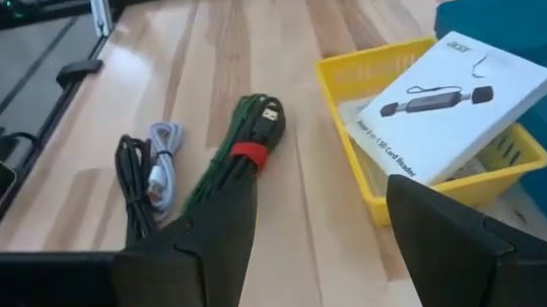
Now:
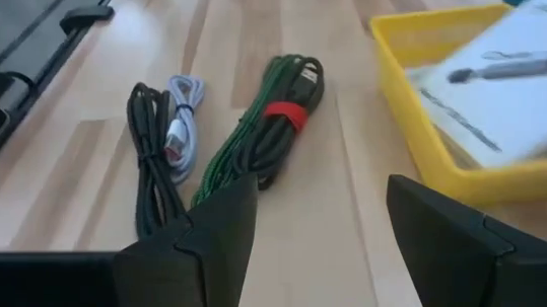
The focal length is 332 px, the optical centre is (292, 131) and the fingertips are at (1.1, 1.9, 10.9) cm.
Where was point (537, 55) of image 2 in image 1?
[446, 89]
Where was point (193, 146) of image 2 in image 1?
[171, 187]
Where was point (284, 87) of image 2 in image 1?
[248, 128]
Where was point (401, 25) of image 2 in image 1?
[341, 65]
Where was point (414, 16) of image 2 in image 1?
[351, 56]
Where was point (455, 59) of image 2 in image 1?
[386, 93]
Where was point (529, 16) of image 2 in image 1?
[442, 53]
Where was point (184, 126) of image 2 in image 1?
[163, 170]
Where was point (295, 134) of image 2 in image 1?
[256, 171]
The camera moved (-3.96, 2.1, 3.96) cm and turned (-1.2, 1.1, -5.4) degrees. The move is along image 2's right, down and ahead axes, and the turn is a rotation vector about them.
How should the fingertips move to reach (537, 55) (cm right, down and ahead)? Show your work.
Match in image 1: (446, 89)
Lens distortion: small
With the camera's turn undone = (446, 89) rotated by (1.2, -1.1, 5.4) degrees = (442, 97)
Disparity in x = 442 − 537 = -95 px
Pixels from centre = 442 − 292 = 150 px
Depth = (focal length × move right − pixels from centre × move ahead) ÷ disparity = (332 × (-3.96) − 150 × 3.96) ÷ (-95) = (-1314.72 − 594) ÷ (-95) = -1908.72 ÷ (-95) = 20.1 cm
Right of the camera ≈ 15.1 cm
Down from the camera ≈ -4.7 cm
Offset = (right, down, depth) − fingertips = (15.1, -4.7, 20.1) − (1.1, 1.9, 10.9) = (14.0, -6.6, 9.2) cm
Between the fingers? no
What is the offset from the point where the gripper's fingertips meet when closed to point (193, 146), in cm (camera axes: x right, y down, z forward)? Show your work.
Match in image 1: (171, 187)
Lens distortion: small
With the camera's turn undone = (171, 187) rotated by (1.2, -1.1, 5.4) degrees = (160, 168)
Disparity in x = 160 − 193 = -33 px
Pixels from centre = 160 − 292 = -132 px
Depth = (focal length × move right − pixels from centre × move ahead) ÷ disparity = (332 × (-3.96) − (-132) × 3.96) ÷ (-33) = (-1314.72 − (-522.72)) ÷ (-33) = -792 ÷ (-33) = 24.0 cm
Right of the camera = (x − centre x) × depth ÷ focal length = (193 − 292) × 24.0 ÷ 332 = -7.2 cm
Down from the camera = (y − centre y) × depth ÷ focal length = (146 − 131) × 24.0 ÷ 332 = 1.1 cm
Offset = (right, down, depth) − fingertips = (-7.2, 1.1, 24.0) − (1.1, 1.9, 10.9) = (-8.3, -0.8, 13.1) cm
Between the fingers? no
